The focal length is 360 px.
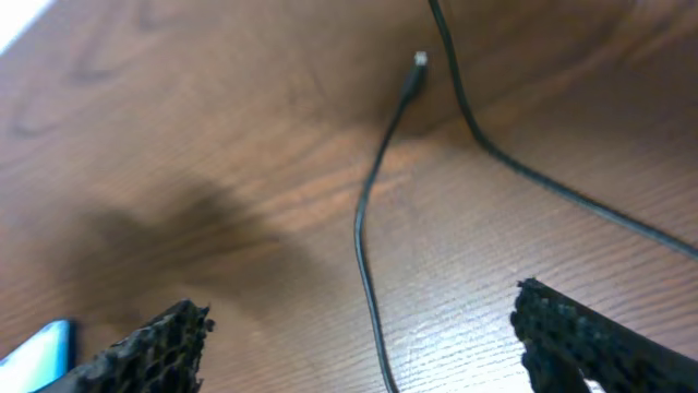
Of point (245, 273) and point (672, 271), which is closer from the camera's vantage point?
point (672, 271)

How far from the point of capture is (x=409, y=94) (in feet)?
0.793

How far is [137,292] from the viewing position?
1.037 ft

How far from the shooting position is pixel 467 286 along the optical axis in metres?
0.225

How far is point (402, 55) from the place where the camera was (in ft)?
0.804

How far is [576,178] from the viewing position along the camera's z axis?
0.682 ft

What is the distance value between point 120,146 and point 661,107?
41.1 centimetres

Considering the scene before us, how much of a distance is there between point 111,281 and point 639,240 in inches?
16.09

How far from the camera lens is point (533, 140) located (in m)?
0.216

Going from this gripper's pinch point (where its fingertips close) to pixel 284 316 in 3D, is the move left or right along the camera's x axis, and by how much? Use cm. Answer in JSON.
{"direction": "left", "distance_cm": 4.6}

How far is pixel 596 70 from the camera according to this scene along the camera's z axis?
0.207 metres

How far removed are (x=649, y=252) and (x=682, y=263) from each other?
0.015m

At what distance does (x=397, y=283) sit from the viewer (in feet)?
0.788

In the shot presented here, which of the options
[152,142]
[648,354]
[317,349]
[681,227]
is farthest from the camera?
[152,142]

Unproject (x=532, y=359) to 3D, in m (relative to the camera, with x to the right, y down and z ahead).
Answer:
(0.046, 0.040, 0.086)

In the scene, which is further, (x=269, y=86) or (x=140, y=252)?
(x=140, y=252)

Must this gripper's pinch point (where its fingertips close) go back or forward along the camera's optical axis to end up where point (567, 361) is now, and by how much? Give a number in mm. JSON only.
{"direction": "back", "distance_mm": 21}

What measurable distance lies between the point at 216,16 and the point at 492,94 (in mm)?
234

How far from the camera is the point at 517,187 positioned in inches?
8.59

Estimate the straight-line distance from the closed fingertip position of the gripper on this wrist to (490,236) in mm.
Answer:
157

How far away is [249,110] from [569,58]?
226 millimetres

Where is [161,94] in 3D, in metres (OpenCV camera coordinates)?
(-0.165, -0.090, 0.316)

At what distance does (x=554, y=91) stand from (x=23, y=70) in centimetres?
51.0

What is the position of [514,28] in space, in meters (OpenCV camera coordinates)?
(0.107, -0.105, 0.223)

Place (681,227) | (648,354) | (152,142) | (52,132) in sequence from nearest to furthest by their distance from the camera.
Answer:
(648,354) → (681,227) → (152,142) → (52,132)

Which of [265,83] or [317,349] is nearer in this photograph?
[317,349]

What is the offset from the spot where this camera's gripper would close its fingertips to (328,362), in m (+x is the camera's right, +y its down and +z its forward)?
(-0.012, 0.086, 0.159)
